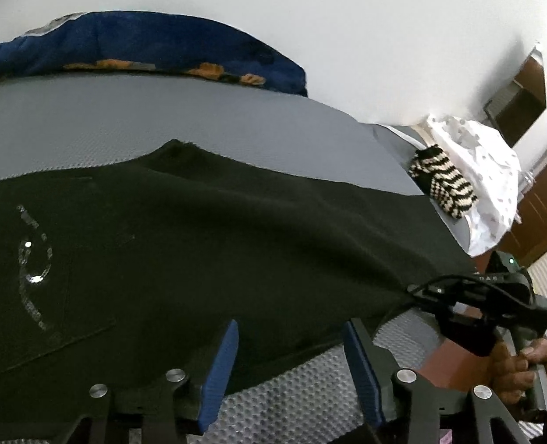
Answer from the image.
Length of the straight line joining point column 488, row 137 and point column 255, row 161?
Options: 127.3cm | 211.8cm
127.3cm
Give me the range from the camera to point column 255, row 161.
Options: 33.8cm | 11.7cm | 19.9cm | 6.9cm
33.8cm
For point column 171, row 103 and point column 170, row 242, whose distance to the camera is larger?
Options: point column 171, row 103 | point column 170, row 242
point column 171, row 103
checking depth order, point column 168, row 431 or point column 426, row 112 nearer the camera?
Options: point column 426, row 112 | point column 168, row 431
point column 168, row 431
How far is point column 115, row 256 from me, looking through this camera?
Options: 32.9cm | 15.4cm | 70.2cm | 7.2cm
15.4cm
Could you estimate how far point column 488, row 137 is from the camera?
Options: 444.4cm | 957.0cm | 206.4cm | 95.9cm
95.9cm
